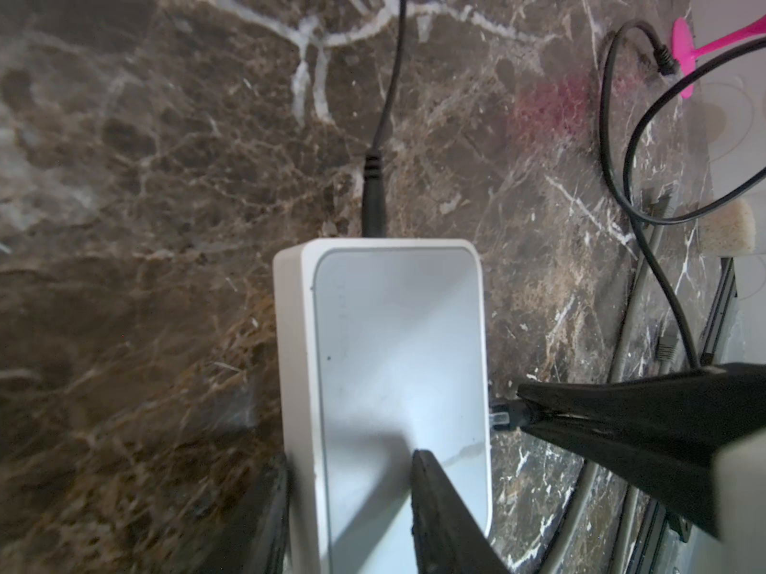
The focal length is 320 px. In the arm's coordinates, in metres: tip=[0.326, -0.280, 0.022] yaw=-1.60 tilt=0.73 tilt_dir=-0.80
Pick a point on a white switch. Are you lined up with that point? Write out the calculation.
White switch: at (391, 372)
Going straight down, the gripper lands at: (346, 473)
Error right in the picture ≈ 0.008 m
Error up in the picture ≈ 0.028 m
Picture right, in the arm's axes = (cos(yaw), sin(yaw)) = (cos(-1.60), sin(-1.60)) = (-0.029, -1.000)
Picture up, in the arm's axes = (-sin(yaw), cos(yaw)) = (1.000, -0.029)
Move = error right × picture right + error up × picture up = 0.008 × (-0.029, -1.000) + 0.028 × (1.000, -0.029) = (0.028, -0.009) m
Target = tip + move = (0.326, -0.280) + (0.028, -0.009) = (0.354, -0.289) m
Length of the move = √(0.028² + (-0.009)²) = 0.029 m
Lined up (within 0.02 m)? 0.029 ≥ 0.02, so no
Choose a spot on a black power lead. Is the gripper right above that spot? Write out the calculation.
Black power lead: at (377, 189)
Going straight down, the gripper lands at: (346, 473)
Error right in the picture ≈ 0.018 m
Error up in the picture ≈ 0.084 m
Picture right, in the arm's axes = (cos(yaw), sin(yaw)) = (cos(-1.60), sin(-1.60)) = (-0.029, -1.000)
Picture up, in the arm's axes = (-sin(yaw), cos(yaw)) = (1.000, -0.029)
Move = error right × picture right + error up × picture up = 0.018 × (-0.029, -1.000) + 0.084 × (1.000, -0.029) = (0.083, -0.020) m
Target = tip + move = (0.326, -0.280) + (0.083, -0.020) = (0.409, -0.300) m
Length of the move = √(0.083² + (-0.020)²) = 0.085 m
Lined up (within 0.02 m)? 0.085 ≥ 0.02, so no
